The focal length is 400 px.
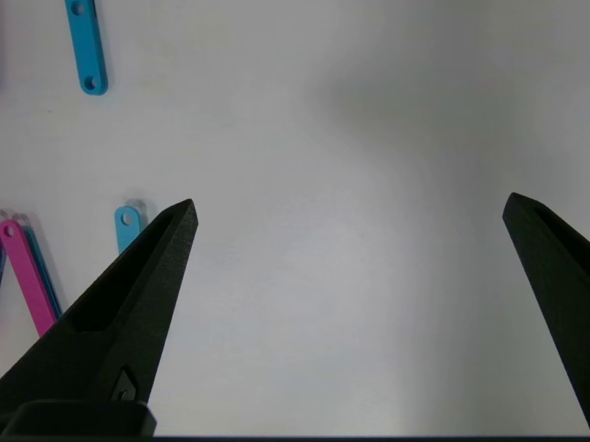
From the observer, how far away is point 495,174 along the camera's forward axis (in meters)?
0.259

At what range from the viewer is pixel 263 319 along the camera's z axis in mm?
314

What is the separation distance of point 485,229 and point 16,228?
1.183 feet

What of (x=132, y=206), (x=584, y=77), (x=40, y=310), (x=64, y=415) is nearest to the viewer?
(x=64, y=415)

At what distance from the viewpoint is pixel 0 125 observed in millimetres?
334

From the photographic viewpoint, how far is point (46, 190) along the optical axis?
33.7 centimetres

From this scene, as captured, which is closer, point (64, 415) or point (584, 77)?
point (64, 415)

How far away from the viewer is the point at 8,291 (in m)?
0.365

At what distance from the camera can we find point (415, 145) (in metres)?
0.267

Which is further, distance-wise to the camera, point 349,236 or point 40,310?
point 40,310

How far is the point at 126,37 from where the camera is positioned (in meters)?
0.298

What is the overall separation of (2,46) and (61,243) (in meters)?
0.157

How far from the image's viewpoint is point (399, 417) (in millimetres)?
301

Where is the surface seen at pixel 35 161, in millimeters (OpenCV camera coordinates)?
(-207, -48, 333)

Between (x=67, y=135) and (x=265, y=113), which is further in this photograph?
(x=67, y=135)

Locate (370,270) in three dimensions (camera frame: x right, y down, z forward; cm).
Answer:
(5.5, 3.6, 28.8)

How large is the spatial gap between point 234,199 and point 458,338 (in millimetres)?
193

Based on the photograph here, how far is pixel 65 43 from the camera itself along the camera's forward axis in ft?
1.014

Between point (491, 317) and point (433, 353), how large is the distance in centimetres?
5.0

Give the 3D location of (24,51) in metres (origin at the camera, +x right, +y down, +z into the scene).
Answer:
(-0.205, -0.129, 0.318)

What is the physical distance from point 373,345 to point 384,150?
5.69 inches

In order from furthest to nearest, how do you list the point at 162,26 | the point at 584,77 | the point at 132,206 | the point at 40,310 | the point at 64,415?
the point at 40,310 → the point at 132,206 → the point at 162,26 → the point at 584,77 → the point at 64,415
